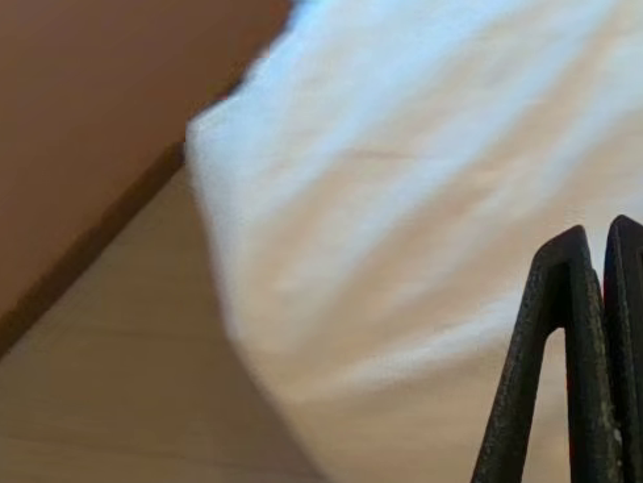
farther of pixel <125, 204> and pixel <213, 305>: pixel <125, 204>
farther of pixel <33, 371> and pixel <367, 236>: pixel <33, 371>
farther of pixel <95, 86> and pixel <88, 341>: pixel <95, 86>
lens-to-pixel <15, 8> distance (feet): 4.4
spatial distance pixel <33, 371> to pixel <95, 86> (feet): 1.6
